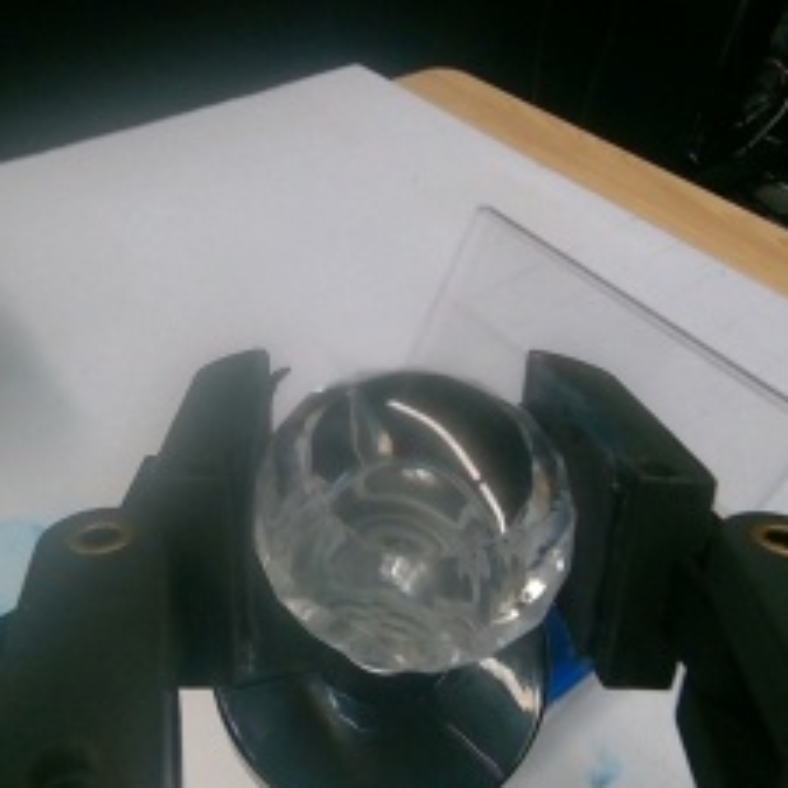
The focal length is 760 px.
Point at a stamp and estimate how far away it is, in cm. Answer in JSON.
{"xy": [408, 513], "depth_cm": 8.4}
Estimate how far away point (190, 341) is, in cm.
36.6
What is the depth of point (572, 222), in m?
0.450
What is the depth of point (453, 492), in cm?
8.5
